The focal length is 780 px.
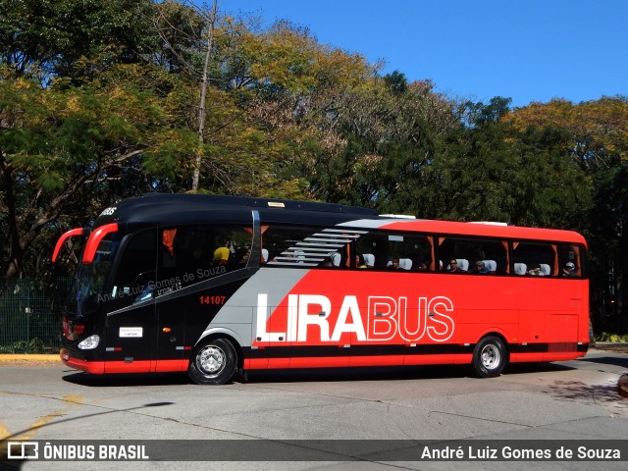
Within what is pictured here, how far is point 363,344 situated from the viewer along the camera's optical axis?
16.7 m

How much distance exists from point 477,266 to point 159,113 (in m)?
10.2

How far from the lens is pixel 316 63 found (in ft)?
139

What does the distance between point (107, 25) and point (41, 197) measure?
7224 mm

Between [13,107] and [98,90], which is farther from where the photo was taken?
[98,90]

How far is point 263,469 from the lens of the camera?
818 cm

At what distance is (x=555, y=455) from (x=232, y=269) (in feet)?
25.4

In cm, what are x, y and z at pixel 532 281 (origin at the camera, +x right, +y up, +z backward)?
(523, -109, -1873)

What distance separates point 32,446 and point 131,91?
15.1 metres

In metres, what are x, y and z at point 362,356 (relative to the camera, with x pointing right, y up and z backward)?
(1.04, -2.59, -16.73)

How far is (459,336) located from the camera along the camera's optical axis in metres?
17.9

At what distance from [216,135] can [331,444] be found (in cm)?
1659

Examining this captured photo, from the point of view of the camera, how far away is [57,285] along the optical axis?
71.2ft

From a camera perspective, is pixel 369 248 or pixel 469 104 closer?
pixel 369 248

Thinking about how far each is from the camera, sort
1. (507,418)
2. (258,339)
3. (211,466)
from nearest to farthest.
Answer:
(211,466) → (507,418) → (258,339)

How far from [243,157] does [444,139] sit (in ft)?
39.9

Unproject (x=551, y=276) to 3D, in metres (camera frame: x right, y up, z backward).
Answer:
(5.81, -0.99, -19.08)

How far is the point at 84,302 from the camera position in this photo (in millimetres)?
14469

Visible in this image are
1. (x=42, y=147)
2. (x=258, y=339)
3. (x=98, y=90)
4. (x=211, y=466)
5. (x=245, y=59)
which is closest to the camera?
(x=211, y=466)

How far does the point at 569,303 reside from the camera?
63.7 ft

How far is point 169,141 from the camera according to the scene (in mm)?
21344

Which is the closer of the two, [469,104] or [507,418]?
[507,418]

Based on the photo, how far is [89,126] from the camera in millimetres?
20641
